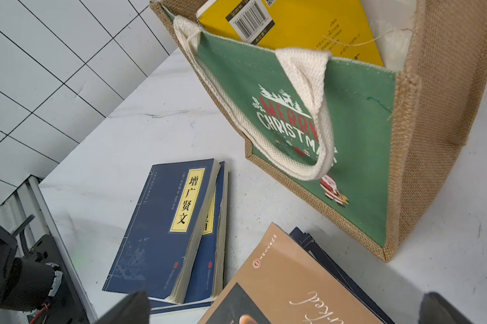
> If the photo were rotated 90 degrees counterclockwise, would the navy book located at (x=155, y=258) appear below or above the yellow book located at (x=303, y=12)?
Below.
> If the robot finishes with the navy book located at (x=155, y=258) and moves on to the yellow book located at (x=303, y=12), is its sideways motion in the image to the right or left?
Right.
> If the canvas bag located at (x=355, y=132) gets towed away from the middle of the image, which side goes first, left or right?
Right.
